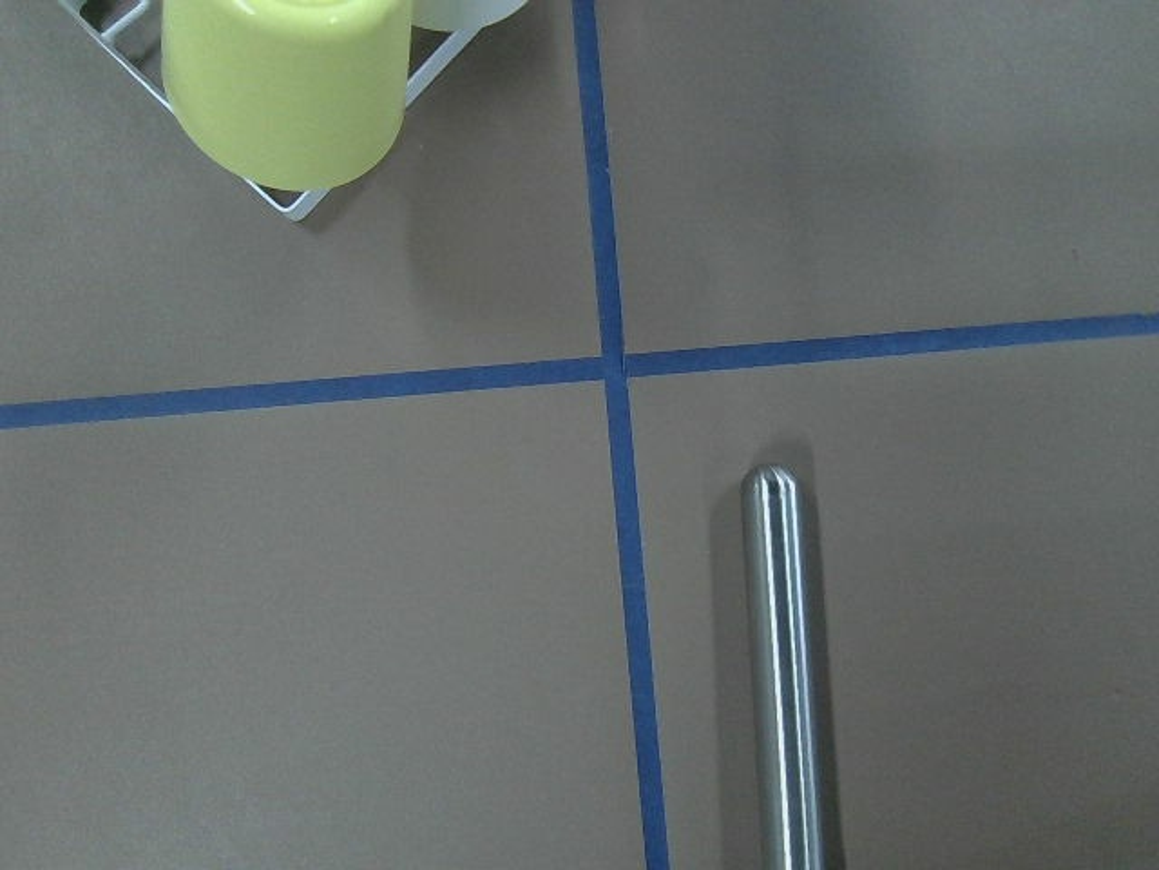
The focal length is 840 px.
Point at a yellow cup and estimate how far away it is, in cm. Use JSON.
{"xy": [287, 89], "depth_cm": 22.6}
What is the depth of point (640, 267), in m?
0.360
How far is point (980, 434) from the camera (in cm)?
36.4
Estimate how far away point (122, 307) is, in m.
0.352
